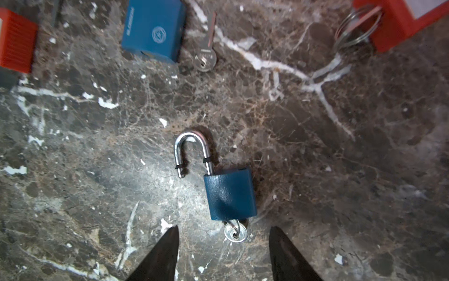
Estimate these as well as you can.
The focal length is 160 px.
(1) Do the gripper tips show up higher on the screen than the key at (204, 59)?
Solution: No.
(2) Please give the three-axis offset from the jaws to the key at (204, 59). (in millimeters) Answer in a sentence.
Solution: Shift 12 millimetres to the left, 88 millimetres up and 81 millimetres forward.
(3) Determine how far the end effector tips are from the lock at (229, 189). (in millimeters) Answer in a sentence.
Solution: The fingertips are 32 millimetres from the lock at (229, 189).
